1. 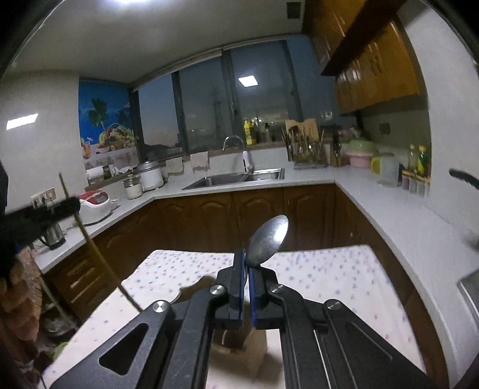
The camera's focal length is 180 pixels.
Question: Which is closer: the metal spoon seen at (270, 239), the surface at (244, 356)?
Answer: metal spoon seen at (270, 239)

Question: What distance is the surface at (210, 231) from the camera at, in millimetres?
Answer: 1454

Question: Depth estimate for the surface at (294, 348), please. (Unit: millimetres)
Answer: 45

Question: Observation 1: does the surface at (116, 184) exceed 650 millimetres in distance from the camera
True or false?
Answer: True

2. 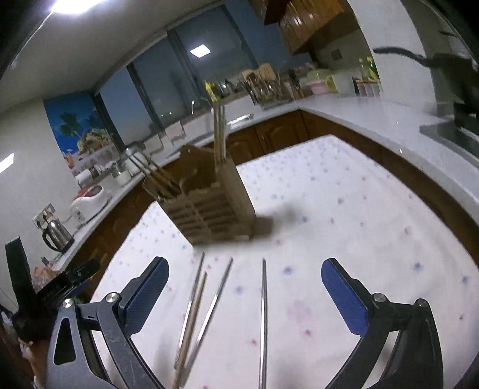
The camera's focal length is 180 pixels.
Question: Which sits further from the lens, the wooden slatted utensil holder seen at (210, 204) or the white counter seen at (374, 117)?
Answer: white counter

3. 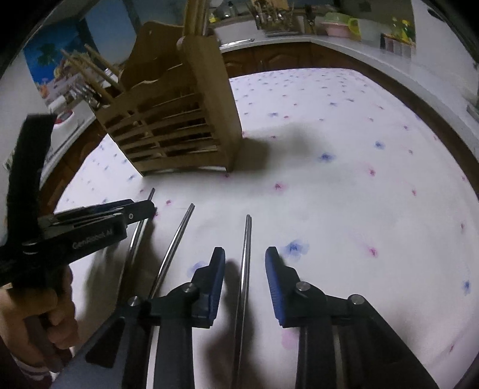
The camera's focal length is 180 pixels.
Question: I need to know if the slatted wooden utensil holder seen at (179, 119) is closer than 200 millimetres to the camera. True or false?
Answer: True

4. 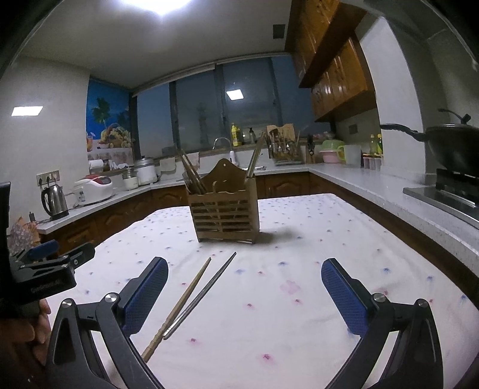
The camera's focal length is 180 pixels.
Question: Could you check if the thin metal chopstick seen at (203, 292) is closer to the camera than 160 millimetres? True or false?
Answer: False

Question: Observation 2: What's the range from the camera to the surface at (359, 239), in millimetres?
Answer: 218

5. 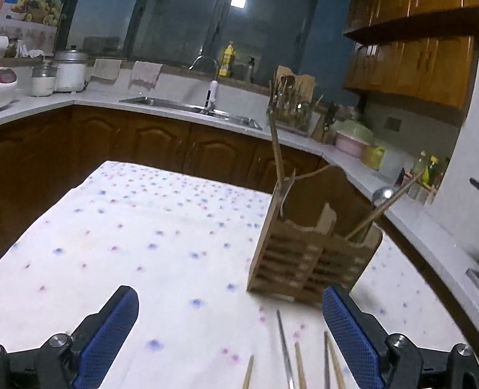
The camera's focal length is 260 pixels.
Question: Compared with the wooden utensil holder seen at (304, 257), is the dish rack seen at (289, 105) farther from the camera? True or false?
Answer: True

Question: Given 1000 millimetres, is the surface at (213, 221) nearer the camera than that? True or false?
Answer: True

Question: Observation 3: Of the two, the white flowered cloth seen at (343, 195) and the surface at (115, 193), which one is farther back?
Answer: surface at (115, 193)

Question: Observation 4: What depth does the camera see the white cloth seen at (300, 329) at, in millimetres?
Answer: 163

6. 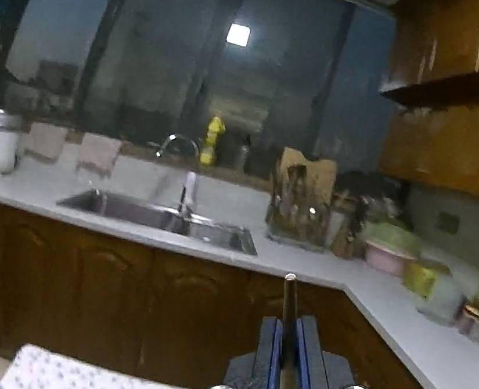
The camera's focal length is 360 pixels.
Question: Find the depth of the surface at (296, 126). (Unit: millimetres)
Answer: 1956

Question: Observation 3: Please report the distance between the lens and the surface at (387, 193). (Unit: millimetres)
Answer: 127

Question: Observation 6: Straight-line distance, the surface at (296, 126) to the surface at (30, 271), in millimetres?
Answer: 1508

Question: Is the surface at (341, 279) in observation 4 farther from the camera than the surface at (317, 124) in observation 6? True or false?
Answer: False

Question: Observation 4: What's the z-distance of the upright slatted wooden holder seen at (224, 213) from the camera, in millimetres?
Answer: 395

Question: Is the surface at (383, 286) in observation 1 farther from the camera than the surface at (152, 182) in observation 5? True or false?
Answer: False

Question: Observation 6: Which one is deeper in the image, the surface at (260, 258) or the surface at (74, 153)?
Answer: surface at (74, 153)

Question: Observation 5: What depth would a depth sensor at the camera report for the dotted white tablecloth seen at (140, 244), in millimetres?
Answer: 361

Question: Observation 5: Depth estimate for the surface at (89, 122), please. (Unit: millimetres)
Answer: 1238

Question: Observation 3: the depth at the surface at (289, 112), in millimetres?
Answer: 235

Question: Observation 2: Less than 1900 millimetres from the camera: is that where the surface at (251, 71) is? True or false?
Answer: True

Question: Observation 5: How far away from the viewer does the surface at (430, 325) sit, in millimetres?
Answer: 334

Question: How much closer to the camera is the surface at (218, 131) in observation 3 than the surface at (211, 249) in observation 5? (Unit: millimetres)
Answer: 247

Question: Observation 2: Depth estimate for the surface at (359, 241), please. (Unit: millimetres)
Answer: 217

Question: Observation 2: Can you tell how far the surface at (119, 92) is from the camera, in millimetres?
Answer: 1659

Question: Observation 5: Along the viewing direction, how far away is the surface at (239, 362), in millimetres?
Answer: 230

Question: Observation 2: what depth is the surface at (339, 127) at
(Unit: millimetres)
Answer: 598

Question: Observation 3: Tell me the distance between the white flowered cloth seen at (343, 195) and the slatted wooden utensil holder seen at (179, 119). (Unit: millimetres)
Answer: 157

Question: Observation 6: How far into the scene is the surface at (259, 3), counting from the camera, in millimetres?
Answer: 1876

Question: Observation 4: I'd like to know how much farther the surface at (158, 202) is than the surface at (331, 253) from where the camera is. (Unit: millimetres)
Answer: 1333

